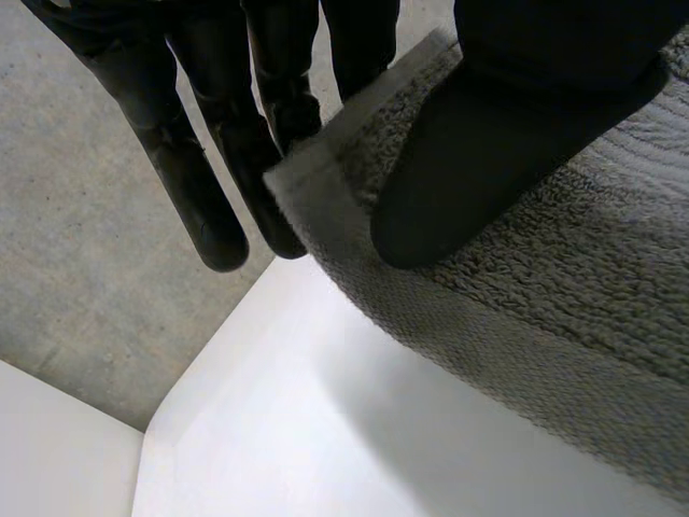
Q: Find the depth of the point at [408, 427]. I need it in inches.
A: The depth is 7.3 in.
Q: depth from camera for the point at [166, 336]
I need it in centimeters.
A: Its depth is about 53.1 cm.
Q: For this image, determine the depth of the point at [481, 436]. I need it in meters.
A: I'd say 0.154 m.
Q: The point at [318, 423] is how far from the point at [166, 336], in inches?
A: Straight line: 14.2 in.
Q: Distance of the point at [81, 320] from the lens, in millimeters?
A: The depth is 495 mm.
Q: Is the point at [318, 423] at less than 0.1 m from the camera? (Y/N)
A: N
